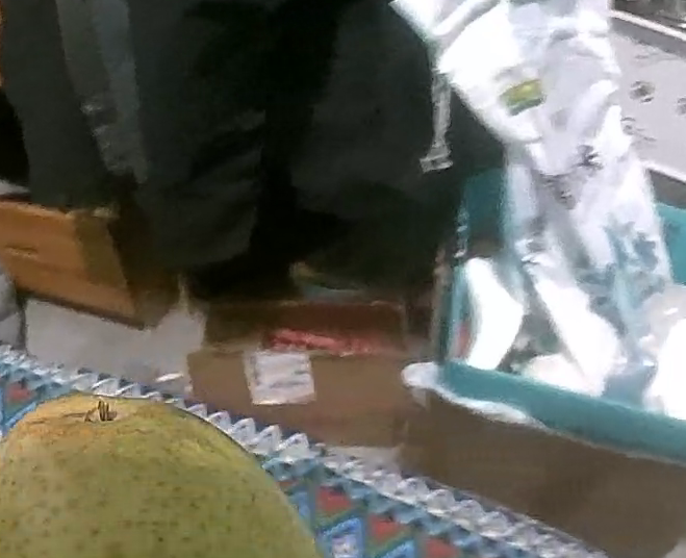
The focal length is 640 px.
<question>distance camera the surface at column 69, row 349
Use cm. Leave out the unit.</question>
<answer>95.3</answer>
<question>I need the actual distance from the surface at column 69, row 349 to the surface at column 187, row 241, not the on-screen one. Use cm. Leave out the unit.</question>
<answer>47.7</answer>
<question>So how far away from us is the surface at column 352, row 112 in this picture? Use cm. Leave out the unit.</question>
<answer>60.3</answer>
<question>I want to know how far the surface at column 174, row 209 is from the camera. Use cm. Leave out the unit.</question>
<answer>57.8</answer>
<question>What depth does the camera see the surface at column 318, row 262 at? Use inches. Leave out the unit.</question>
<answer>36.0</answer>
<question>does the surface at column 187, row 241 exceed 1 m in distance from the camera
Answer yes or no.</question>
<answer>No</answer>
